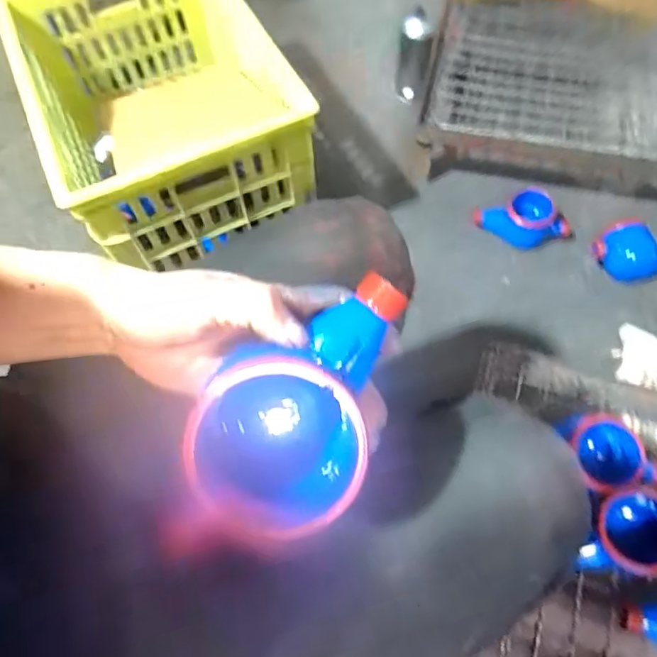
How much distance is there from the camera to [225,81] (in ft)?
3.46

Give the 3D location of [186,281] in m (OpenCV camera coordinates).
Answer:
(-0.072, -0.024, 0.268)

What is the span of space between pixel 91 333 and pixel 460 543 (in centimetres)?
23.4

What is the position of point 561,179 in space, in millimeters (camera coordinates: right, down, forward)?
(428, -273, 978)

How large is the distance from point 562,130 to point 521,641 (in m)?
0.75

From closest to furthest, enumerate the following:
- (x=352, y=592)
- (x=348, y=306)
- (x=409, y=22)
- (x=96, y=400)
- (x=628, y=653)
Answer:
(x=348, y=306) < (x=352, y=592) < (x=96, y=400) < (x=628, y=653) < (x=409, y=22)

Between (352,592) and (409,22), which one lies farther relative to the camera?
(409,22)

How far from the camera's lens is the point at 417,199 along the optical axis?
0.97 metres

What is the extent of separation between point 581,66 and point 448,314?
50.1 cm

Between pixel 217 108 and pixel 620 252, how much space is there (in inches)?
31.18

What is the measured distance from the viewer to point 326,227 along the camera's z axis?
14.85 inches

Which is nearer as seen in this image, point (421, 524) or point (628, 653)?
point (421, 524)

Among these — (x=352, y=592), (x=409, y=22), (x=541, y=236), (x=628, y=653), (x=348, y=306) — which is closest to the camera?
(x=348, y=306)

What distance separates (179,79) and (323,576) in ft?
3.32

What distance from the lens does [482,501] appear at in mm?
297

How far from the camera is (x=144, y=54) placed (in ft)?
3.32

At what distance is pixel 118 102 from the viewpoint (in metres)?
1.03

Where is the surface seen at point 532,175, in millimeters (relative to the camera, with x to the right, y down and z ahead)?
(380, -285, 990)

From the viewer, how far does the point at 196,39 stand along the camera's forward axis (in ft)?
3.30

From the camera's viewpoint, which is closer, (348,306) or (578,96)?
(348,306)

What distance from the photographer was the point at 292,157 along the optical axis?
2.449 ft

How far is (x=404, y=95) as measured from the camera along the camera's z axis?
3.512 feet

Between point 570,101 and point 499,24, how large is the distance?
23.2cm
